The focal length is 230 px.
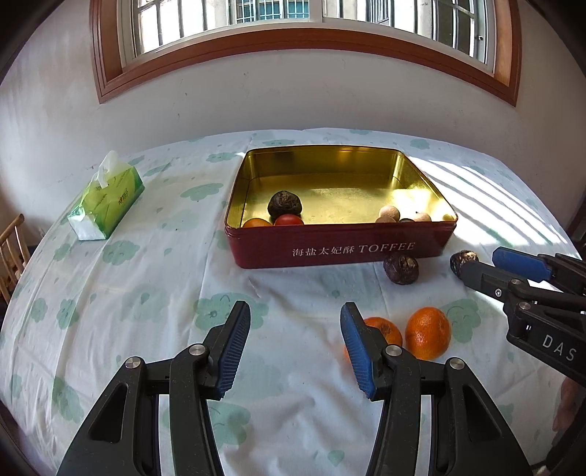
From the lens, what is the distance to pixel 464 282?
0.12 m

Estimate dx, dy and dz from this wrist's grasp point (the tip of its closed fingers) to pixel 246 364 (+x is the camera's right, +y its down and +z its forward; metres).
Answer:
(-0.036, 0.054, 0.021)

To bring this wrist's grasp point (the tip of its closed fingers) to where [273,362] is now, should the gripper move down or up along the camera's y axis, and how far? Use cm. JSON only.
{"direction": "down", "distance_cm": 5.2}

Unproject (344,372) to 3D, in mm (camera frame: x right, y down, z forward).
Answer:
(37, 93, 145)

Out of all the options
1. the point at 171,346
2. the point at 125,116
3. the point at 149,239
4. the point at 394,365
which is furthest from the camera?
the point at 125,116

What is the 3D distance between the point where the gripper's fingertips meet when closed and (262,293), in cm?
7.2

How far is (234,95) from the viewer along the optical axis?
0.53 metres

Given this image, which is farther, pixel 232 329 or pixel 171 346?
pixel 171 346

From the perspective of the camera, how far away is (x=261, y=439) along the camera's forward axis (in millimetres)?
111

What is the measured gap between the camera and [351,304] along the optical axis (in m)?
0.11

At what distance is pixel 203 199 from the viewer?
30.2cm

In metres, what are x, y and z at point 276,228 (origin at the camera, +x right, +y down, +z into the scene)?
(-0.014, -0.015, 0.181)

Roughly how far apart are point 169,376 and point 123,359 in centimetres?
14.8

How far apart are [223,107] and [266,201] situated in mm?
471

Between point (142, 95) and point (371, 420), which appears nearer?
point (371, 420)

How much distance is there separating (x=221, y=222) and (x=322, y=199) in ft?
0.44

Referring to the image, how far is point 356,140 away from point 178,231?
0.41m

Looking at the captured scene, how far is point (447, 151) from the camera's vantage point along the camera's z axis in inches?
17.35

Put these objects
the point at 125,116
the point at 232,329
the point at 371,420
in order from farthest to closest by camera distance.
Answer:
the point at 125,116
the point at 371,420
the point at 232,329

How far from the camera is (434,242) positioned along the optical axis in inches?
7.95

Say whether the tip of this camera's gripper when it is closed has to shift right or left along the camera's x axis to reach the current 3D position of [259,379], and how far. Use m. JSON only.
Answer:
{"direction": "left", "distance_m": 0.025}

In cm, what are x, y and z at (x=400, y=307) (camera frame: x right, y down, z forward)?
(9.5, 5.4, 17.9)

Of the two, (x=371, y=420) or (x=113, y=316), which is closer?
(x=371, y=420)

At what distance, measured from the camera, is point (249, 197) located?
11.79 inches

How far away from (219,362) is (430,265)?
0.736 ft

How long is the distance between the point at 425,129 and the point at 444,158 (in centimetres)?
24.5

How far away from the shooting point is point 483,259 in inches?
8.24
